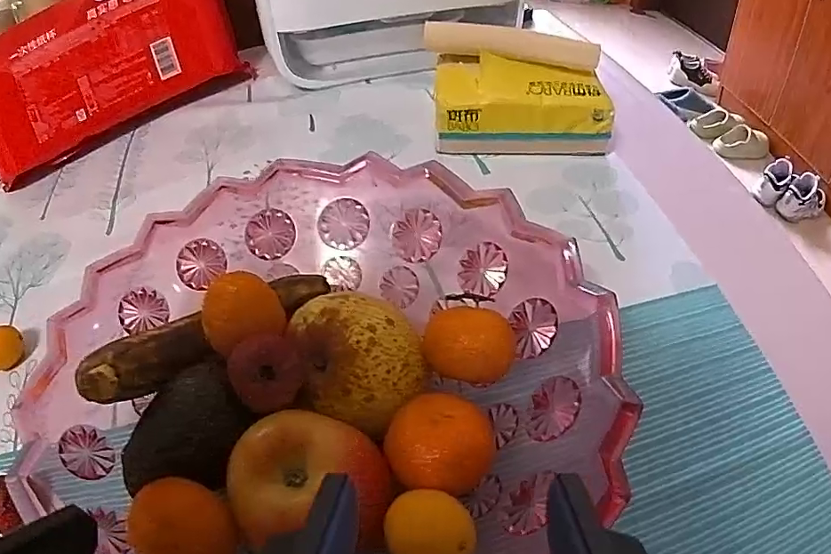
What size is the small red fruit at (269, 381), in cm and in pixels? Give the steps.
Actual span ≈ 3.2 cm
Opposite edges: (254, 335), (279, 410)
Span in the image = √((279 - 254)² + (410 - 335)²) = 79 px
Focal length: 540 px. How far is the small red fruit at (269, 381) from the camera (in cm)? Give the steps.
Distance from the camera = focal length · actual span / span in the image = 540 · 3.2 / 79 = 21.9 cm
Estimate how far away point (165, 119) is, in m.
0.463
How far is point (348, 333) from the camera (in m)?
0.224
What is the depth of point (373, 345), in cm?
22.3
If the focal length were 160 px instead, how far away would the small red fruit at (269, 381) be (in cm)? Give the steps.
Distance from the camera = focal length · actual span / span in the image = 160 · 3.2 / 79 = 6.5 cm
